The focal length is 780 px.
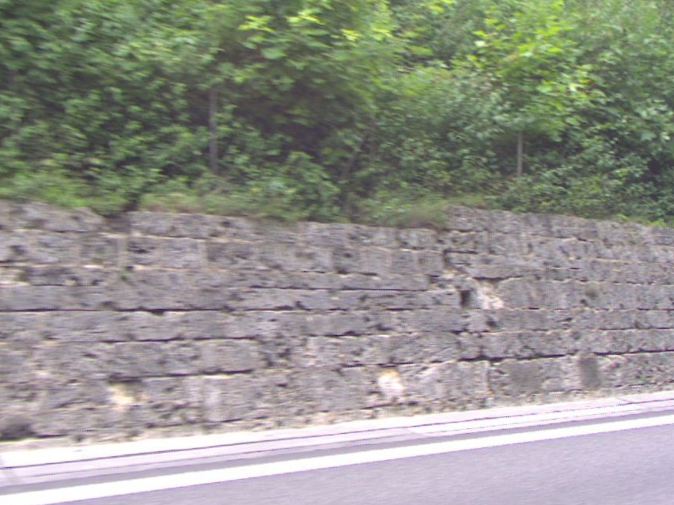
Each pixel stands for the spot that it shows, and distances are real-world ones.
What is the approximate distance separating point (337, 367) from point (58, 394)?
118 inches

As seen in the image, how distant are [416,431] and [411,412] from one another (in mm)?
600

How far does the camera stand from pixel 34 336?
244 inches

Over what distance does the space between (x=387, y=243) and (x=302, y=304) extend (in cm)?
145

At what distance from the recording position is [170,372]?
6.90 metres

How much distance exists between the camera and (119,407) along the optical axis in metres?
6.47

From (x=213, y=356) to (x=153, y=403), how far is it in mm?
712

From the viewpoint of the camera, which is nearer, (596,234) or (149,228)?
(149,228)

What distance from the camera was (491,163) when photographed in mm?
10962

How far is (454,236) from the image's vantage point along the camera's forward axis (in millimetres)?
9724

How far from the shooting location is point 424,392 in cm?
870

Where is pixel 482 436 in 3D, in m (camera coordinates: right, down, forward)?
(1.37, 1.71, 7.71)

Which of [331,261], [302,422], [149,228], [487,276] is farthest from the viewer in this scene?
[487,276]

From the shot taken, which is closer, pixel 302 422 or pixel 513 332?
pixel 302 422

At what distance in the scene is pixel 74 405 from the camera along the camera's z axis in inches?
246

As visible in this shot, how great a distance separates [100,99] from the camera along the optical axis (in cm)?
759

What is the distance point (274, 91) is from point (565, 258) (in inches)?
190

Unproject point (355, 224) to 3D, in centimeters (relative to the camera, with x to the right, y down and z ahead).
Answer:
(18, -30, 874)

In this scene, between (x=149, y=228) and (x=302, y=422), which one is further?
(x=302, y=422)

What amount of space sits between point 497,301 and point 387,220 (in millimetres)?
1934

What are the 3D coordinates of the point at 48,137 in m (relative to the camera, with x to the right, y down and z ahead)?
(-2.72, -1.05, 7.10)

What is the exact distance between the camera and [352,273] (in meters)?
8.53

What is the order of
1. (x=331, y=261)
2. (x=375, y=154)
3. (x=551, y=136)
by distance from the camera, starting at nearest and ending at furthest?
(x=331, y=261), (x=375, y=154), (x=551, y=136)
